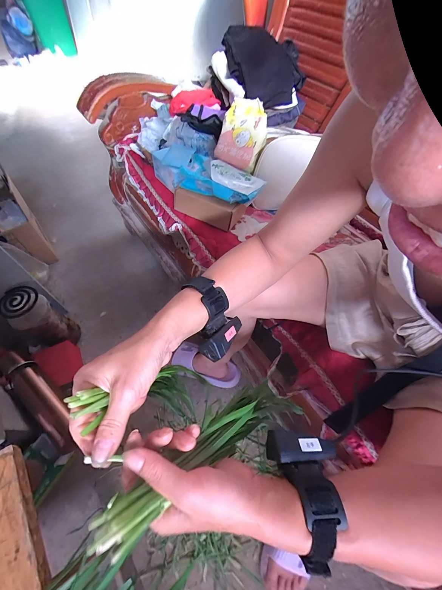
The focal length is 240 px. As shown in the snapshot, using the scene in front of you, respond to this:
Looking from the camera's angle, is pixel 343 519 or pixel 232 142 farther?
pixel 232 142

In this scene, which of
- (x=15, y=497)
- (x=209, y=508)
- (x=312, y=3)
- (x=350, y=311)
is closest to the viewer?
(x=209, y=508)

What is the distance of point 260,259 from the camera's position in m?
0.351

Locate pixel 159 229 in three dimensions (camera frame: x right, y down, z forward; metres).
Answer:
(-0.209, -0.220, 0.816)

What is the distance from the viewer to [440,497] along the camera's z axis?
0.712 ft

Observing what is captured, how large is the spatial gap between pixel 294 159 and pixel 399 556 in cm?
86.1

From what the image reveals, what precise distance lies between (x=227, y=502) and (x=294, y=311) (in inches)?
13.19

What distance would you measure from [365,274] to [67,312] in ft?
3.242

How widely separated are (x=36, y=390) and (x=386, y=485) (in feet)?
2.518

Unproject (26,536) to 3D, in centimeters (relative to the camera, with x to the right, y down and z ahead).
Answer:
(-16.5, 20.5, 20.5)

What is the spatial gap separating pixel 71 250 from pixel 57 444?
823 millimetres

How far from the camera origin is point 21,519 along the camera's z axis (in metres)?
0.210

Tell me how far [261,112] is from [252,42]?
1.215 feet

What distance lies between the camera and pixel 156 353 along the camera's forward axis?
241 mm

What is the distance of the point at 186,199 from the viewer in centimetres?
64.2

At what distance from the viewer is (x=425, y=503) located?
21.5 centimetres

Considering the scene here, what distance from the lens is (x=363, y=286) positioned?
1.503ft

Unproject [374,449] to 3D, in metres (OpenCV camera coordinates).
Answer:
(0.275, 0.276, 0.431)

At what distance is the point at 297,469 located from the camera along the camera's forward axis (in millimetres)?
249

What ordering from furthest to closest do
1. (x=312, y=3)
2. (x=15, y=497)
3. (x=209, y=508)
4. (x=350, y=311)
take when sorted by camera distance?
(x=312, y=3) → (x=350, y=311) → (x=15, y=497) → (x=209, y=508)

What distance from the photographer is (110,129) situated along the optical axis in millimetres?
840

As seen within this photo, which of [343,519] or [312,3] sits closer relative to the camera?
[343,519]

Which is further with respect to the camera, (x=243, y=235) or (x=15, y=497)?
(x=243, y=235)
